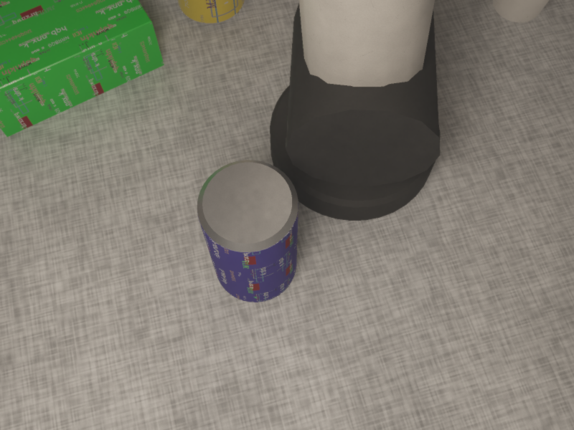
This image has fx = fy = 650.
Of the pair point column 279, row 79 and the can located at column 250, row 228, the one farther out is point column 279, row 79.
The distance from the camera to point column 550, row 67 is 607 millimetres.
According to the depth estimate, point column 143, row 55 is 583 millimetres from the camera.
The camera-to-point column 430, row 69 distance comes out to 449 millimetres.
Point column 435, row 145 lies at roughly 446 millimetres from the camera.
